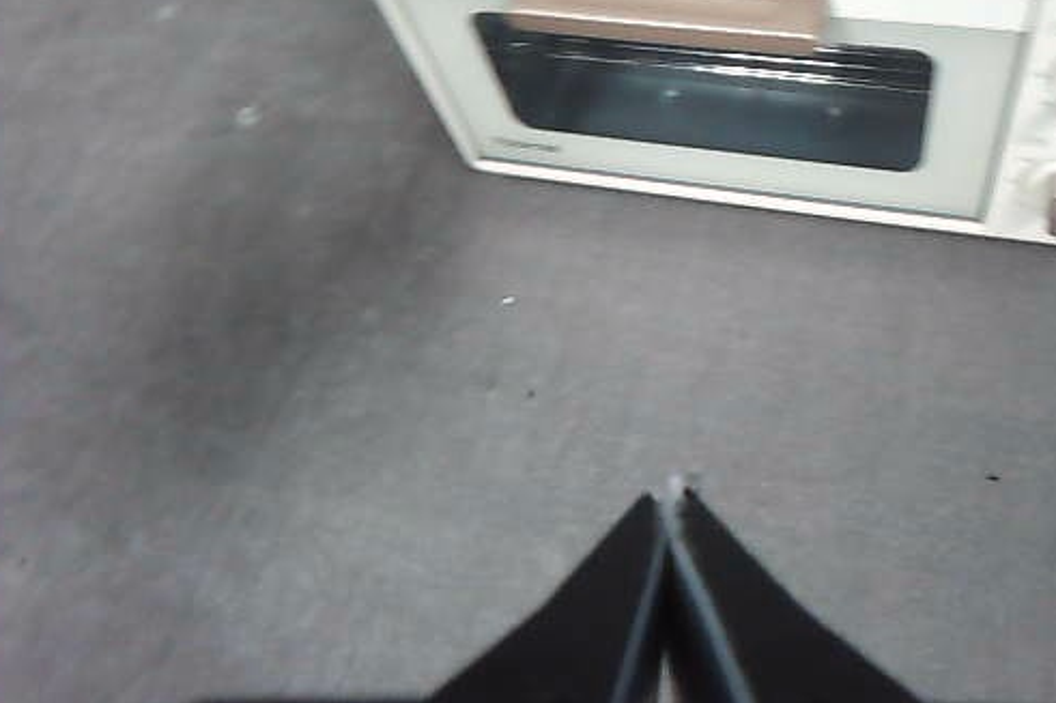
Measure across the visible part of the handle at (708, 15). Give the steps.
Physical span ≈ 13.2 cm
Opposite edges: (513, 1), (822, 24)
Apparent span = sqrt((822 - 513)^2 + (24 - 1)^2) = 310 px
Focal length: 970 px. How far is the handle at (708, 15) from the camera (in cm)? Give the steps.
Depth = focal length * physical span / apparent span = 970 * 13.2 / 310 = 41.3 cm
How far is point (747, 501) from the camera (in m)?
0.497
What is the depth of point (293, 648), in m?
0.485
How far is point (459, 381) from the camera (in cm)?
54.5
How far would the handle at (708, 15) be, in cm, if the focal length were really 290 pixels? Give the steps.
Depth = focal length * physical span / apparent span = 290 * 13.2 / 310 = 12.3 cm
